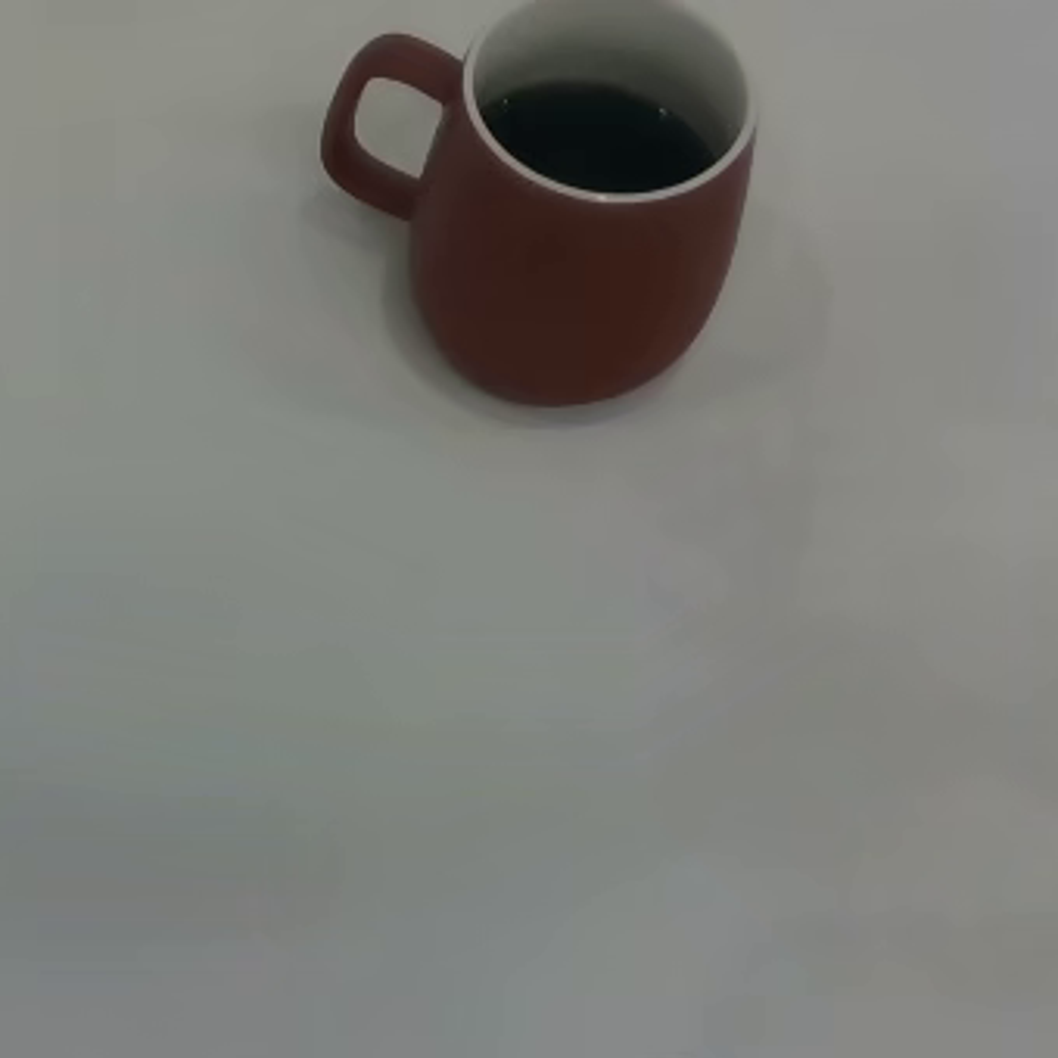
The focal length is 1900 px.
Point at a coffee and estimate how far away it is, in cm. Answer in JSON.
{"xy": [592, 138], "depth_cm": 56.1}
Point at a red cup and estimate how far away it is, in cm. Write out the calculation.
Pixel: (558, 294)
Endpoints: (413, 235), (750, 160)
Size in pixels = sqrt((750 - 413)^2 + (235 - 160)^2) = 345 px
Physical size ≈ 10.2 cm
Distance = focal length * physical size / size in pixels = 1900 * 10.2 / 345 = 56.2 cm
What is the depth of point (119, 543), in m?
0.549
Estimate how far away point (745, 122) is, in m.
0.511
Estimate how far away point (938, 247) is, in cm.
60.2
